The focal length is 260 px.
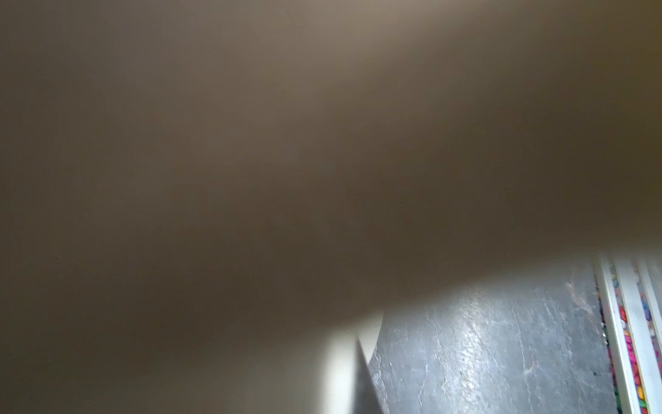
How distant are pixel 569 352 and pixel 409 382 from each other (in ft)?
0.602

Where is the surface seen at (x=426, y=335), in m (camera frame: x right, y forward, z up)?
(0.106, 0.303, -0.133)

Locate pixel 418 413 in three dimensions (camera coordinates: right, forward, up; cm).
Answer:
(8.6, 27.3, -19.1)

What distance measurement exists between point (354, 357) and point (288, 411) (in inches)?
0.77

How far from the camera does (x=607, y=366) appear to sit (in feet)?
0.984

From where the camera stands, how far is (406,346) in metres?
0.297

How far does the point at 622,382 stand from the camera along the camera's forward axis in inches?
11.62

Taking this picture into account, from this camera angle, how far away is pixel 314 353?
0.225 feet

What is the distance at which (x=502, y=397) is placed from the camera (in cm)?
28.2

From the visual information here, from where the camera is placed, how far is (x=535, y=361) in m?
0.298

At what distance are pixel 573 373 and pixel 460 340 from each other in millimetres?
118

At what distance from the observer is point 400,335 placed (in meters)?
0.301

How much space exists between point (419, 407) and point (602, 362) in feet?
0.693

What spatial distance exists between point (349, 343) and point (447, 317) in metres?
0.286

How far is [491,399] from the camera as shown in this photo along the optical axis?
282mm

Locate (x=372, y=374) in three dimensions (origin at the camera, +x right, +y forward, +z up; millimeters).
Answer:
(43, 284, -163)

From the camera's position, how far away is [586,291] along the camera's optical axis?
0.332 metres
